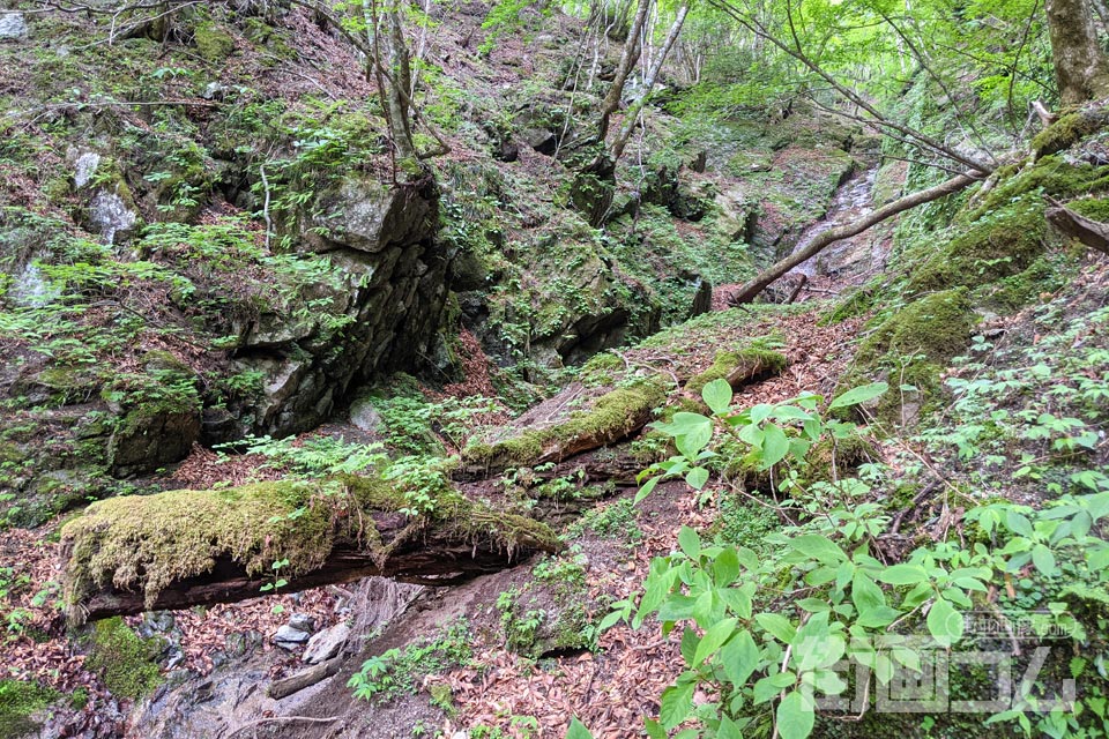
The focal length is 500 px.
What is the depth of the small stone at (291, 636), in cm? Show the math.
Edges: (275, 632), (306, 644)
Physical size: about 33.2 cm
Size in the image = sqrt((306 - 275)^2 + (644 - 632)^2) = 33 px
Depth = focal length * physical size / size in the image = 500 * 33.2 / 33 = 503.0 cm
